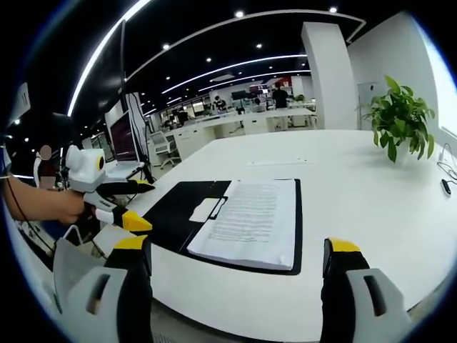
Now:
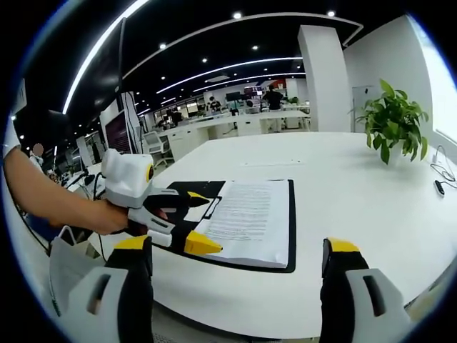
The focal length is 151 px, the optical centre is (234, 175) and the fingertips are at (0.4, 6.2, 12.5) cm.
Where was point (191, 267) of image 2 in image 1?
[194, 268]
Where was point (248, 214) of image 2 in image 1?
[254, 214]
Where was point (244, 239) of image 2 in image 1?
[250, 240]
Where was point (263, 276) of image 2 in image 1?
[268, 278]
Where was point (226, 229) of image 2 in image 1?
[231, 230]
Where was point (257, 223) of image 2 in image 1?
[263, 224]
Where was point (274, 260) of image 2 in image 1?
[279, 261]
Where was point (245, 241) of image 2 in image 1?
[251, 242]
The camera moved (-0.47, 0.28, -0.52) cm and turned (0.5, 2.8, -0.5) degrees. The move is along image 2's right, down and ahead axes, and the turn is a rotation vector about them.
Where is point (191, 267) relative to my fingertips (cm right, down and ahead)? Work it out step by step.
Match in image 1: (194, 268)
Lens distortion: too large to triangulate
Depth by eye ≈ 24.6 cm
Right of the camera ≈ -8.3 cm
Down from the camera ≈ 17.9 cm
From the fingertips = (right, down, depth) - fingertips = (-8.3, 17.9, 24.6) - (0.4, 6.2, 12.5) = (-8.7, 11.7, 12.1) cm
Is that point where the fingertips would close? no
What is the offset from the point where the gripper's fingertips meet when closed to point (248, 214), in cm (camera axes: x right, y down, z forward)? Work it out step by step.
Match in image 1: (254, 214)
Lens distortion: small
Without the rotation = (254, 214) rotated by (-0.5, -2.8, 0.5) degrees = (246, 215)
Disparity in x = 246 - 248 = -2 px, too small to triangulate
Depth by eye ≈ 35.0 cm
Right of the camera ≈ 3.5 cm
Down from the camera ≈ 9.2 cm
From the fingertips = (right, down, depth) - fingertips = (3.5, 9.2, 35.0) - (0.4, 6.2, 12.5) = (3.1, 3.0, 22.5) cm
Is that point where the fingertips would close? no
